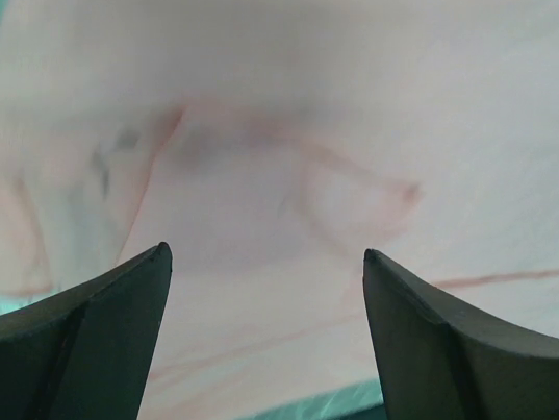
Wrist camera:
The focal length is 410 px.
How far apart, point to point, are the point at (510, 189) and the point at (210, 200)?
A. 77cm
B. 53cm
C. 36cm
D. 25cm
D.
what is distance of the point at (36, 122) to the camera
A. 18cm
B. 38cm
A.
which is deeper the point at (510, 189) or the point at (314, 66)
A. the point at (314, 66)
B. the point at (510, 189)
B.
